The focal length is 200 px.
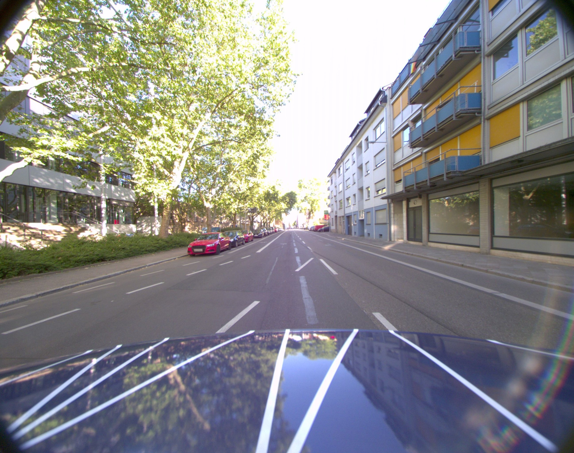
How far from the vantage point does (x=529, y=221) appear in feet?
41.5

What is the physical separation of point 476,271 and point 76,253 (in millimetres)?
15686

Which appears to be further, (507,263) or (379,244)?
(379,244)

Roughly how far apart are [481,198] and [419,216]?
4.71 meters

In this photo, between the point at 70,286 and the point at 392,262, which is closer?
the point at 70,286

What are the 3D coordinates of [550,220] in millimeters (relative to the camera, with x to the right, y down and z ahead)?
(16473, -513, 12654)

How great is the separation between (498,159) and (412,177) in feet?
12.4

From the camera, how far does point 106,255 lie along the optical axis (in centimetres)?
996

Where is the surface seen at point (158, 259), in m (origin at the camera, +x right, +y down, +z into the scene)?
(-7.44, 1.76, 11.53)

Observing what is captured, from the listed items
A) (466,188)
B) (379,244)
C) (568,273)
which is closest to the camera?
(568,273)

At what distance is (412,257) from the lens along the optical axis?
10.6 metres

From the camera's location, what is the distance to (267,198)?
3363cm

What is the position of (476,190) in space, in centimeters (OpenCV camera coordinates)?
(887, -181, 949)

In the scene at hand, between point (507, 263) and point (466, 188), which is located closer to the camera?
point (507, 263)

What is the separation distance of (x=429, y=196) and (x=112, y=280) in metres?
16.7

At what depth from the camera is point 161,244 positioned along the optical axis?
13.6 metres

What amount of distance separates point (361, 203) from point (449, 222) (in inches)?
492

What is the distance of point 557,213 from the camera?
1269 cm

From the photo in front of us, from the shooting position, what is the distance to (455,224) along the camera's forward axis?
12767 millimetres

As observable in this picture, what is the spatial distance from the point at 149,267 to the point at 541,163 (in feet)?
52.0

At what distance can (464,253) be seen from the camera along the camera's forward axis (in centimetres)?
1016

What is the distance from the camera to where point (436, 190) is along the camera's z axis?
11.7 meters

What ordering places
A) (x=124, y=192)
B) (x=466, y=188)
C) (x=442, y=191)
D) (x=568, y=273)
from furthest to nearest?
(x=124, y=192)
(x=442, y=191)
(x=466, y=188)
(x=568, y=273)
